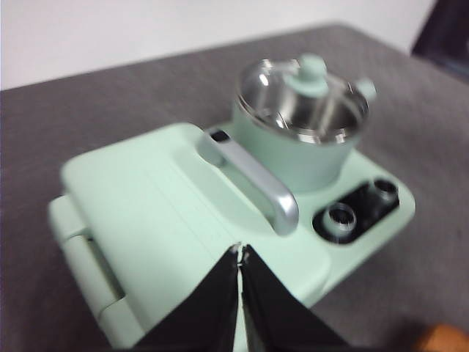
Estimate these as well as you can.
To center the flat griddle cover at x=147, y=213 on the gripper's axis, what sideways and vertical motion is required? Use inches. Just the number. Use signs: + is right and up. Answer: -3.5, -2.8
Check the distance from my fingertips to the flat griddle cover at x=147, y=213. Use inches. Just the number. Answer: 8.3
